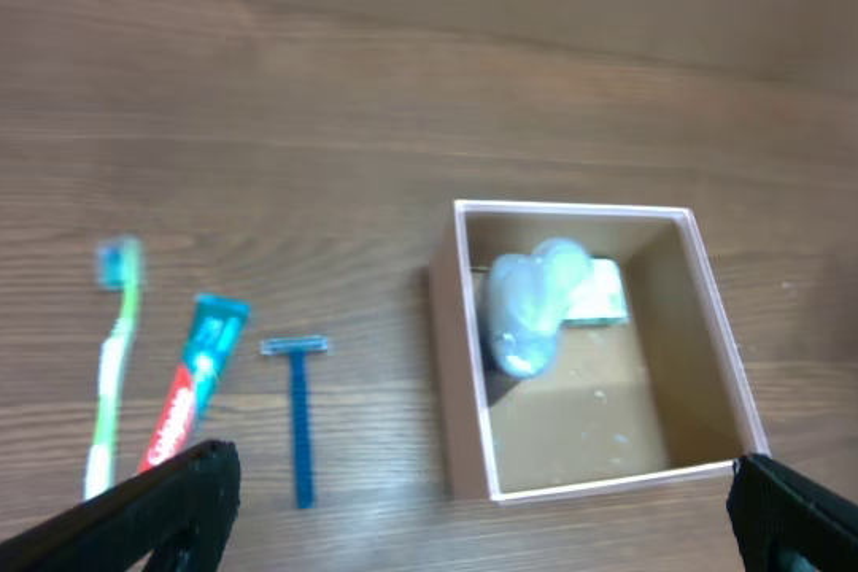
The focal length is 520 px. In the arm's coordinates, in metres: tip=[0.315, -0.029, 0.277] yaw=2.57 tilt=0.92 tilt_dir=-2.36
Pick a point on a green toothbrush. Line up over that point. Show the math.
Green toothbrush: at (121, 253)
Where the gripper would land: (361, 511)
Gap right in the image ≈ -0.186 m
Gap up in the image ≈ 0.166 m
Image right, in the arm's axes = (cos(yaw), sin(yaw)) = (cos(2.57), sin(2.57)) = (-0.841, 0.541)
Image up, in the arm's axes = (-sin(yaw), cos(yaw)) = (-0.541, -0.841)
Move = gap right × image right + gap up × image up = -0.186 × (-0.841, 0.541) + 0.166 × (-0.541, -0.841) = (0.067, -0.240) m
New position = tip + move = (0.315, -0.029) + (0.067, -0.240) = (0.382, -0.269) m
Length of the move = √(0.067² + (-0.240)²) = 0.249 m
Lined up already (within 0.02 m)? 0.249 ≥ 0.02, so no
